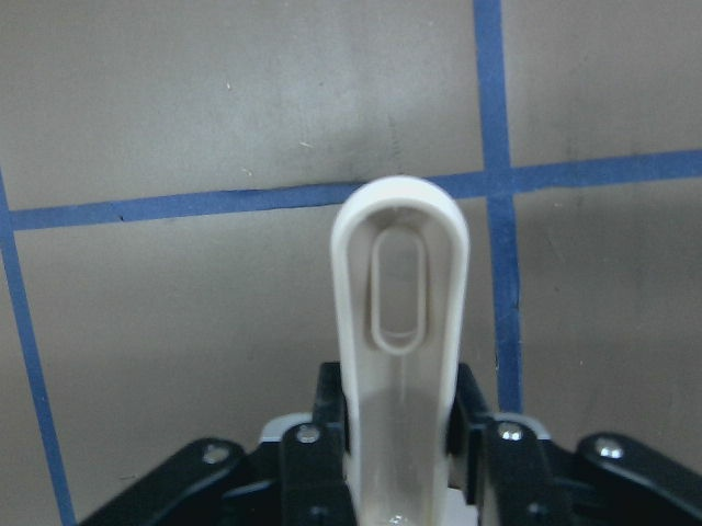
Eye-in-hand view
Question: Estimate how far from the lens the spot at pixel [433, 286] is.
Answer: Around 5.9 in.

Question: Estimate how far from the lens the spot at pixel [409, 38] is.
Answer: Around 7.8 in.

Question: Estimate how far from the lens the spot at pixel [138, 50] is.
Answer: Around 8.7 in.

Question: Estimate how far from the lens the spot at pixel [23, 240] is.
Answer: Around 10.0 in.

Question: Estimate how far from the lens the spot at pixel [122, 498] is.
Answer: Around 3.5 in.

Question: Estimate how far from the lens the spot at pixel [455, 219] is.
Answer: Around 5.5 in.

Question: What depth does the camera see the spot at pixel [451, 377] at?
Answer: Looks like 5.5 in.

